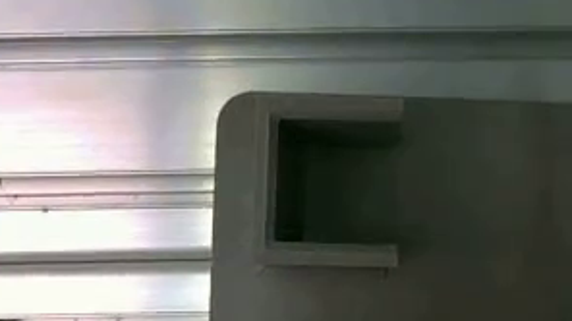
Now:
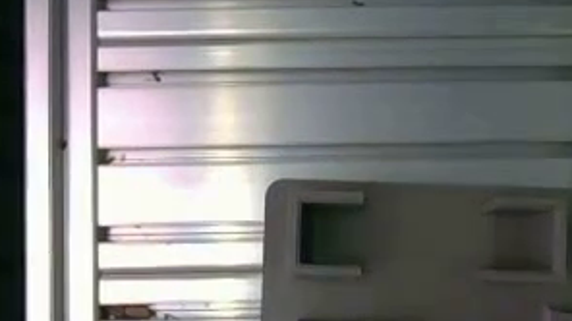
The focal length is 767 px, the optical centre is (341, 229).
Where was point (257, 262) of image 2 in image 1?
[203, 244]
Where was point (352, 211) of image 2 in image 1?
[376, 145]
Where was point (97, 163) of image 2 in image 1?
out of view
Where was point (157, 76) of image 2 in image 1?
out of view
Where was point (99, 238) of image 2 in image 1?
out of view
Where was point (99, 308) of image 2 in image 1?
out of view
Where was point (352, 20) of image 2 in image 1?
out of view
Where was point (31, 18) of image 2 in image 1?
out of view
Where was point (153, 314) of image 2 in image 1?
out of view
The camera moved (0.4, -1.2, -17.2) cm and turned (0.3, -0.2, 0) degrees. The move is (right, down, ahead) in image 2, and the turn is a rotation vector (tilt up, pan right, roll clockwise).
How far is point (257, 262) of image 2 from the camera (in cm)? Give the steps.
In image 1: (203, 244)
Lens distortion: small
Without the rotation = (203, 244) rotated by (-0.3, 0.2, 0) degrees = (206, 248)
Parallax in x = 206 - 257 = -51 px
Pixels from centre = 206 - 341 = -135 px
Depth = (focal length * move right - pixels from centre * move ahead) / parallax = (767 * 0.4 - (-135) * (-17.2)) / (-51) = (306.8 - 2322) / (-51) = -2015.2 / (-51) = 39.5 cm
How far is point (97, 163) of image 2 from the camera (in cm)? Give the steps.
In image 1: out of view, so can't triangulate
Depth ≈ 39.3 cm
